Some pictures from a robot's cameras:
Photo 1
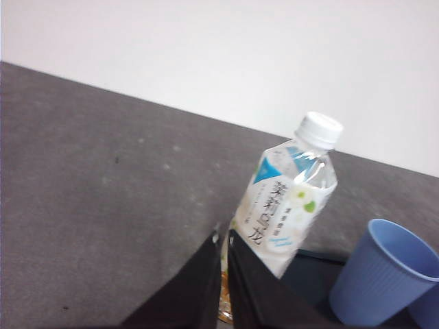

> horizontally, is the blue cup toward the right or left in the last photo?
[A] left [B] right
[B]
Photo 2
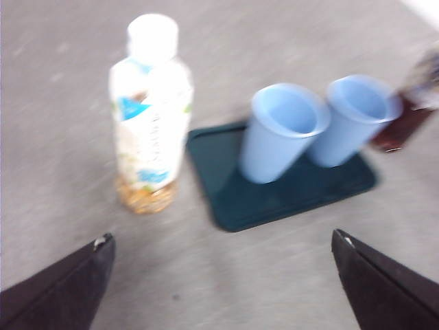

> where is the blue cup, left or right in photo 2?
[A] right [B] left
[A]
